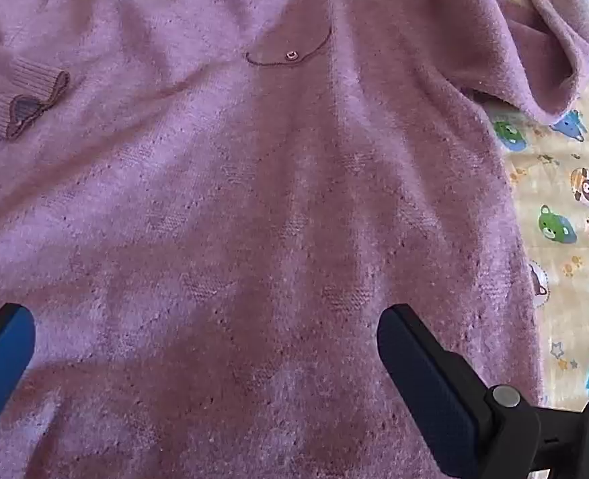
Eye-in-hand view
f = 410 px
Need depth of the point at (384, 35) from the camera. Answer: Around 29.1 centimetres
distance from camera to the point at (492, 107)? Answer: Around 25.5 centimetres
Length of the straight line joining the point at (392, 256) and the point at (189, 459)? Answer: Around 13.0 centimetres
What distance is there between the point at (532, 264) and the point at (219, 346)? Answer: Around 16.6 centimetres
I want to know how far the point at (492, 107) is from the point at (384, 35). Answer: Around 10.3 centimetres
